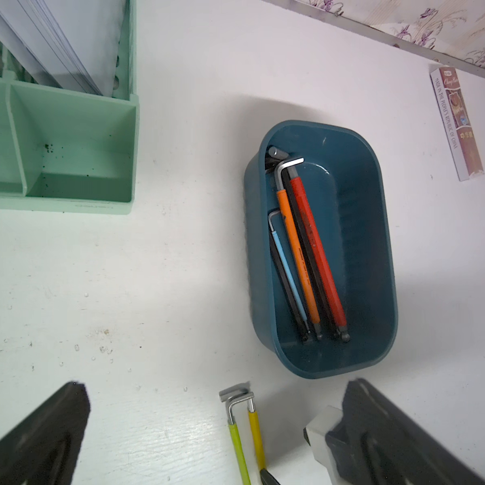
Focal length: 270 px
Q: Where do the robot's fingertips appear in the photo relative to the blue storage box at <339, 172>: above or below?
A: below
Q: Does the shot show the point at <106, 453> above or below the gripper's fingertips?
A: below
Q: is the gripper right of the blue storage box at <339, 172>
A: no
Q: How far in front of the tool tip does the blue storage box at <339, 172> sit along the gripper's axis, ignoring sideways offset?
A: around 30.0 centimeters
